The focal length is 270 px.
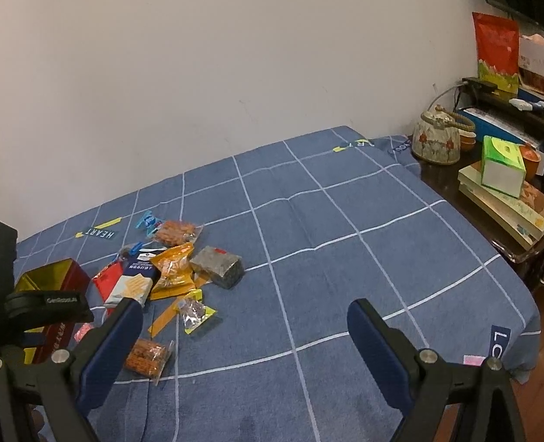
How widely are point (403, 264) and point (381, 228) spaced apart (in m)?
0.07

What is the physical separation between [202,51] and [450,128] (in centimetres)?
58.1

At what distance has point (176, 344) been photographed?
0.26 metres

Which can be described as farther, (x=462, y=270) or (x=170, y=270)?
(x=170, y=270)

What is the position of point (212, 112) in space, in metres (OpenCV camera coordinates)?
(-0.128, -0.244, 0.553)

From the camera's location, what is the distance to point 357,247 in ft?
1.07

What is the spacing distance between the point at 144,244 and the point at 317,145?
1.356 ft

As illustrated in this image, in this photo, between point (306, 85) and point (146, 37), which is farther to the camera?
point (306, 85)

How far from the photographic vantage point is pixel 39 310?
0.450ft

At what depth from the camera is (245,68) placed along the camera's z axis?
513 millimetres

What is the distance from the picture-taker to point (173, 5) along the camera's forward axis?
392mm

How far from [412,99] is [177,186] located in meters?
0.67

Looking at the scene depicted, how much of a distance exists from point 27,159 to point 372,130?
934 mm

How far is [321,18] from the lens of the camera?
47.5 cm

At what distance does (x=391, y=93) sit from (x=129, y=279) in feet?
2.40

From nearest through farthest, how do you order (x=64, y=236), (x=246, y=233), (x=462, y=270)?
(x=462, y=270), (x=246, y=233), (x=64, y=236)

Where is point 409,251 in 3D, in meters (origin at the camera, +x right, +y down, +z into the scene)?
(0.173, 0.037, 0.300)

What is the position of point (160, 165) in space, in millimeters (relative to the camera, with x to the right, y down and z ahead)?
(-263, -133, 591)

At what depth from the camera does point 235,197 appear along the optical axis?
47.8 centimetres

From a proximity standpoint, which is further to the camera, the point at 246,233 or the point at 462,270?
the point at 246,233

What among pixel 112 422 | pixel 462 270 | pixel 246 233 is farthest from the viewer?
pixel 246 233

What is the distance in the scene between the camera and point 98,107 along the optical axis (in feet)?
1.54

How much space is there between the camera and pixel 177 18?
413 millimetres
